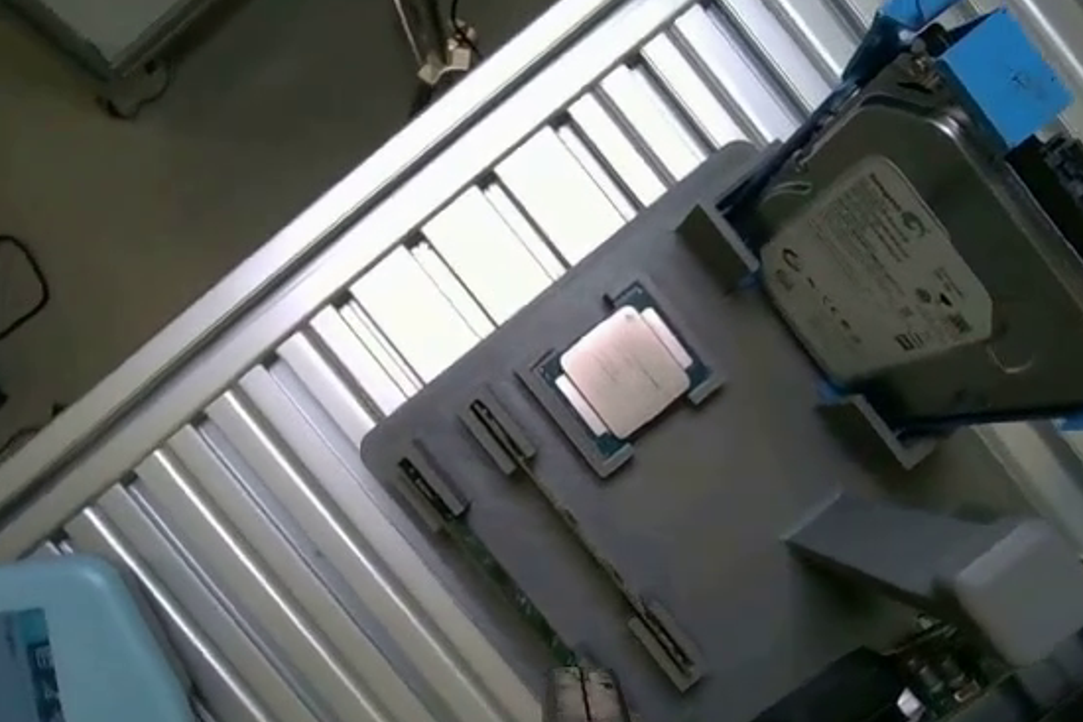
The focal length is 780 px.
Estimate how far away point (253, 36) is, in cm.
113.9
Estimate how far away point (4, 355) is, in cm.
117.1
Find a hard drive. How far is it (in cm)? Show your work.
Position in the image: (922, 274)
Endpoints: (830, 119), (1050, 412)
Span in pixels = √((1050 - 830)² + (412 - 119)²) = 366 px
True span ≈ 10.1 cm
Depth = focal length · true span / span in pixels = 780 · 10.1 / 366 = 21.5 cm
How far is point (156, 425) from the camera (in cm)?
33.1
